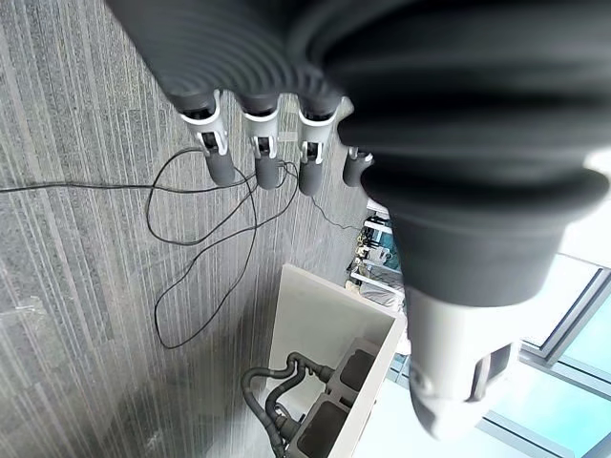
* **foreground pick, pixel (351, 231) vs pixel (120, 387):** Pixel (120, 387)
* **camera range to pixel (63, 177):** 63.3 centimeters
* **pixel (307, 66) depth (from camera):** 6.4 centimeters
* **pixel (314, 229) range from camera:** 181.2 centimeters
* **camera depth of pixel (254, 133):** 13.6 centimeters
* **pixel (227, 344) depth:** 142.4 centimeters
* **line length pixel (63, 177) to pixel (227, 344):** 100.9 centimeters
